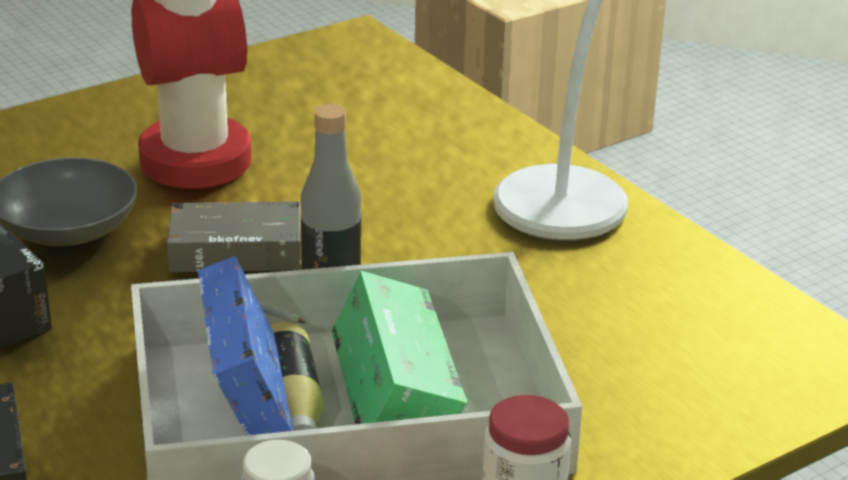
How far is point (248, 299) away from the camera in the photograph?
5.033ft

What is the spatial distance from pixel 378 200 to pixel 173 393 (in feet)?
1.380

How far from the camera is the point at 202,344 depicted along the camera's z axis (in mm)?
1686

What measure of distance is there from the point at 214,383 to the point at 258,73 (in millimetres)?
684

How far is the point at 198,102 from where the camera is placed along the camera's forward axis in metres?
1.925

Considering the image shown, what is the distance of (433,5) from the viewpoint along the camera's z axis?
3.572 meters

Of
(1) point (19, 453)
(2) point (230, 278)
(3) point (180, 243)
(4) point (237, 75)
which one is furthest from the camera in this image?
(4) point (237, 75)

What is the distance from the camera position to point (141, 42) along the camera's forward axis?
6.251 feet

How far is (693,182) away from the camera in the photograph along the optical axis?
3.586m

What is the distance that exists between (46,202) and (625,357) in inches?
26.75

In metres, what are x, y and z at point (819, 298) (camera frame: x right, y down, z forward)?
(0.748, 0.111, 3.215)

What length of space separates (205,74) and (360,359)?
0.491 m

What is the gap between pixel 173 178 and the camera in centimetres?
194.6

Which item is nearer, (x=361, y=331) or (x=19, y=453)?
(x=19, y=453)

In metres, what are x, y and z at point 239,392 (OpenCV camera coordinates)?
(-0.157, 0.130, 1.448)

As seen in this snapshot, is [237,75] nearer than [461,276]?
No

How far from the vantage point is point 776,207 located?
11.496ft
